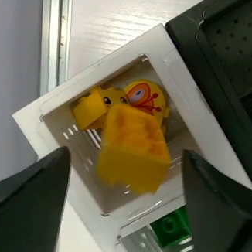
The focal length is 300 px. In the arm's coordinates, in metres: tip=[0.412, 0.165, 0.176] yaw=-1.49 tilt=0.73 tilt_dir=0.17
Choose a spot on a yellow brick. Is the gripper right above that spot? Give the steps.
Yellow brick: pixel (132, 148)
Going straight down, the gripper lands at: (125, 153)
Offset right in the picture ≈ 0.003 m
Offset up in the picture ≈ 0.002 m
Picture right, in the arm's axes = (cos(yaw), sin(yaw)) = (cos(-1.49), sin(-1.49)) = (0.081, -0.997)
Picture up, in the arm's axes = (-sin(yaw), cos(yaw)) = (0.997, 0.081)
Move = offset right × picture right + offset up × picture up = 0.003 × (0.081, -0.997) + 0.002 × (0.997, 0.081) = (0.002, -0.003) m
Target = tip + move = (0.412, 0.165) + (0.002, -0.003) = (0.414, 0.162) m
Length of the move = √(0.002² + (-0.003)²) = 0.004 m
Lined up (within 0.02 m)? 0.004 < 0.02, so yes
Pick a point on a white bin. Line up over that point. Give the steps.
White bin: pixel (85, 80)
Going straight down, the gripper lands at: (125, 153)
Offset right in the picture ≈ -0.028 m
Offset up in the picture ≈ 0.034 m
Picture right, in the arm's axes = (cos(yaw), sin(yaw)) = (cos(-1.49), sin(-1.49)) = (0.081, -0.997)
Picture up, in the arm's axes = (-sin(yaw), cos(yaw)) = (0.997, 0.081)
Move = offset right × picture right + offset up × picture up = -0.028 × (0.081, -0.997) + 0.034 × (0.997, 0.081) = (0.032, 0.031) m
Target = tip + move = (0.412, 0.165) + (0.032, 0.031) = (0.444, 0.196) m
Length of the move = √(0.032² + 0.031²) = 0.045 m
Lined up to begin with (within 0.02 m)? 0.045 ≥ 0.02, so no
